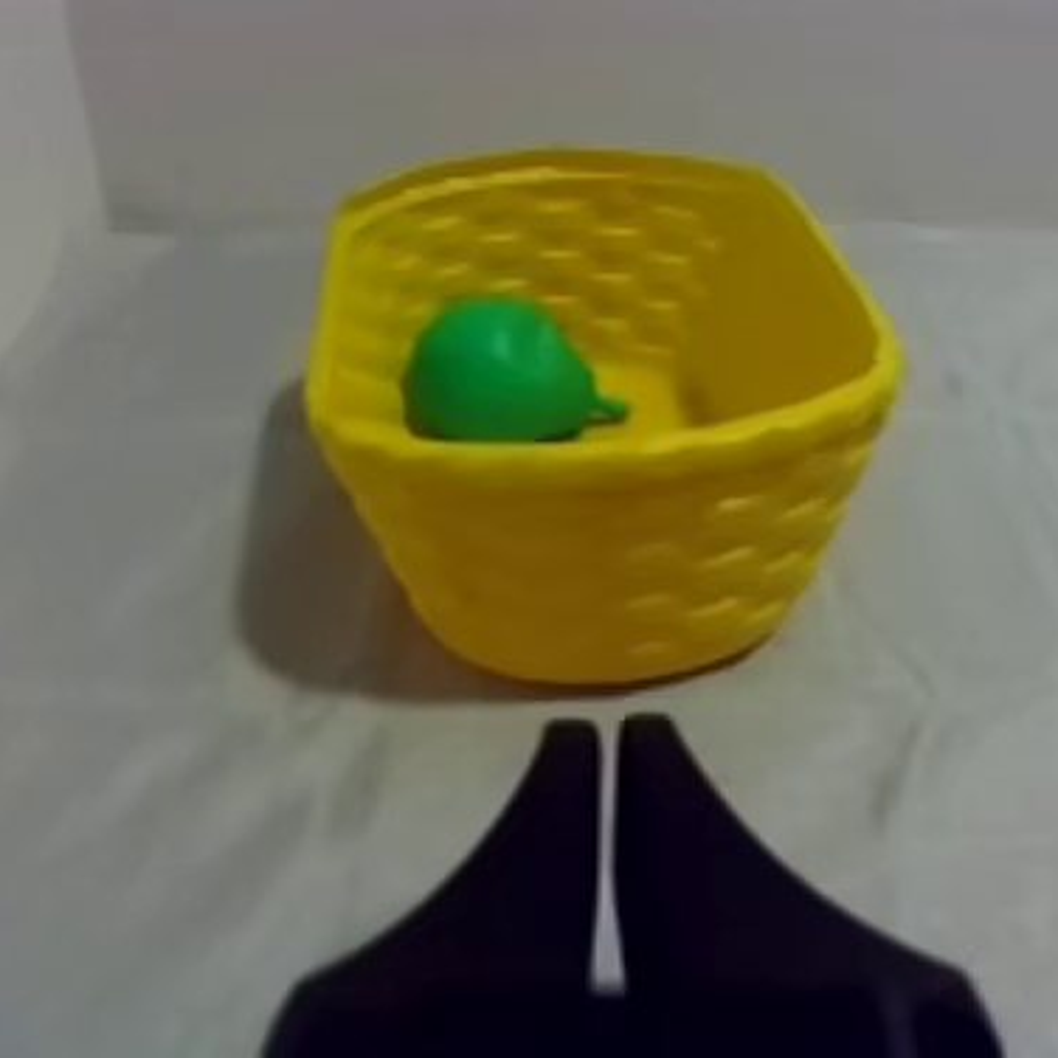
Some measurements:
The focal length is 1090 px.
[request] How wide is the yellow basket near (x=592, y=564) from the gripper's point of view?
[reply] about 176 millimetres
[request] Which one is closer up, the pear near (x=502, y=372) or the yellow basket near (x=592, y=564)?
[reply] the yellow basket
